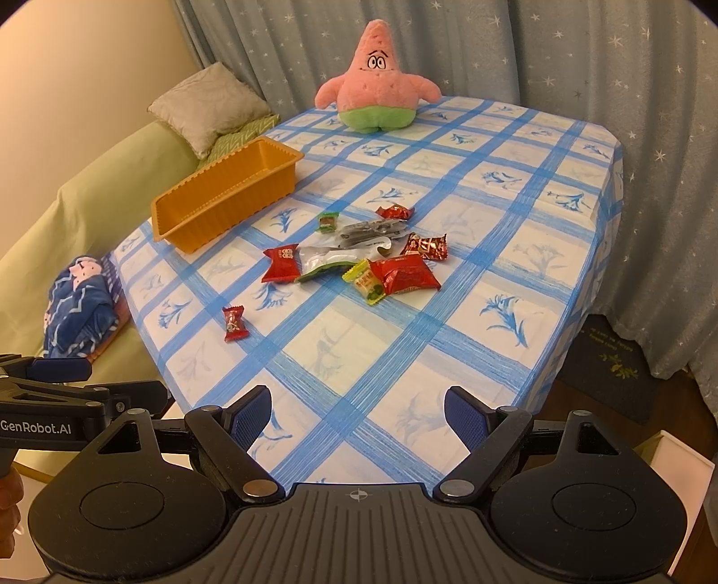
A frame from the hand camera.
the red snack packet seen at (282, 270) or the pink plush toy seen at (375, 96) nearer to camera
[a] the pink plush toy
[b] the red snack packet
b
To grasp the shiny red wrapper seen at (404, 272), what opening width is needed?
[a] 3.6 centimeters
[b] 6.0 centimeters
a
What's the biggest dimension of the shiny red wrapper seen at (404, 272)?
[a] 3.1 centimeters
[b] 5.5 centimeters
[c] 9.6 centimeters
b
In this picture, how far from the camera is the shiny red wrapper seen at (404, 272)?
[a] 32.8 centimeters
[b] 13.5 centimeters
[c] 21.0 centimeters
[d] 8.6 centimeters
a
